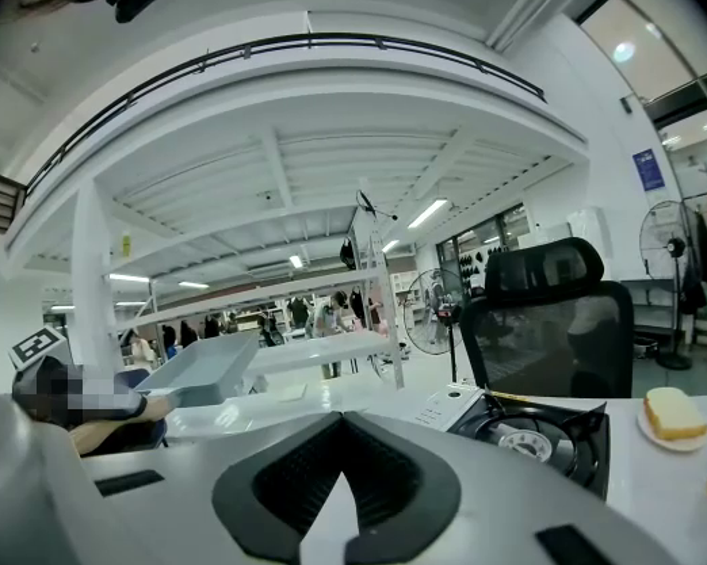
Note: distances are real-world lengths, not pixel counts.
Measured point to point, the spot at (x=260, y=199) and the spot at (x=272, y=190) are 0.3 meters apart.
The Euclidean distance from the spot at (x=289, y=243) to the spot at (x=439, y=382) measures 2.3 meters.
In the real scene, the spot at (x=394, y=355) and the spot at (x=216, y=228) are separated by 1.3 meters, point to point.
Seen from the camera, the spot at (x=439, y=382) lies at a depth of 2.2 meters.
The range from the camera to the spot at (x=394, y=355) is 1.1 meters.
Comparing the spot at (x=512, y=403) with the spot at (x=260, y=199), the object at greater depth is the spot at (x=260, y=199).
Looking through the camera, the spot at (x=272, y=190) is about 2.5 meters away.
